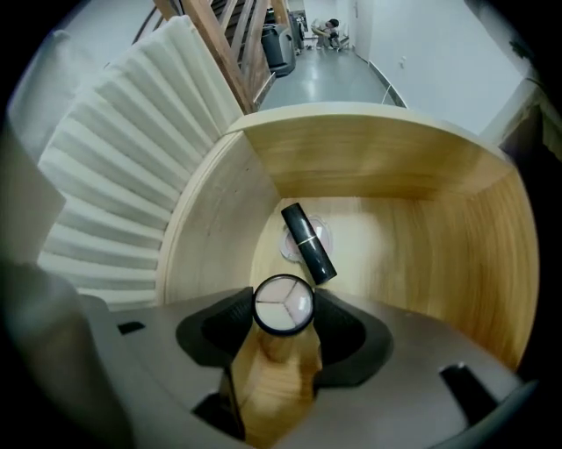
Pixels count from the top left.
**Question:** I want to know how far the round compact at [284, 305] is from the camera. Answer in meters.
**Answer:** Roughly 0.09 m.

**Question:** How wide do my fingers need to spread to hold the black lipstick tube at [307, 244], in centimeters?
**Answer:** Roughly 2 cm.

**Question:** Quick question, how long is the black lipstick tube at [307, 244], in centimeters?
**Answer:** Roughly 8 cm.

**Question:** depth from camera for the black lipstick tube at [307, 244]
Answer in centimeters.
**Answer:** Roughly 12 cm.

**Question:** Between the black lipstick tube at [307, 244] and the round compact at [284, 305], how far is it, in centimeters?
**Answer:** Roughly 6 cm.

